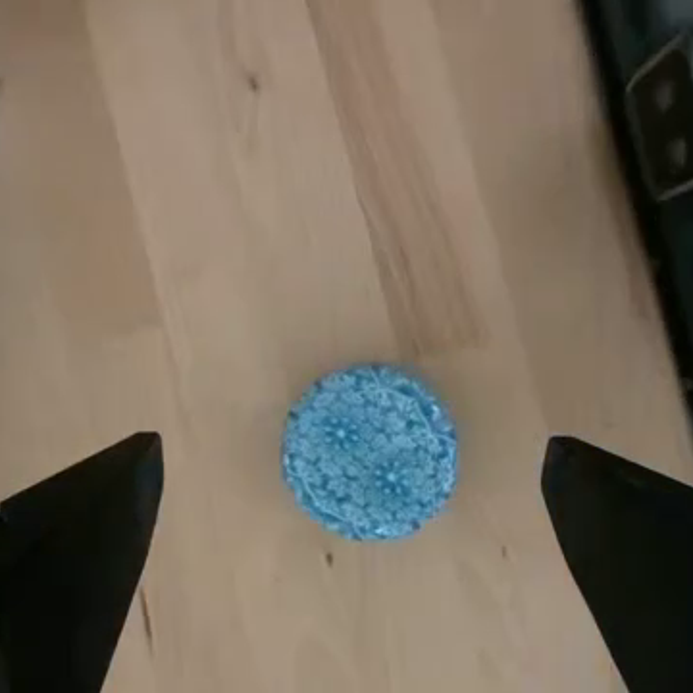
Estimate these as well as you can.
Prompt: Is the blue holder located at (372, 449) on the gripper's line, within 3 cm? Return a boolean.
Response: False

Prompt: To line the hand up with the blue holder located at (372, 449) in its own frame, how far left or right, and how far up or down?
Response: Right by 1.7 cm, down by 5.0 cm

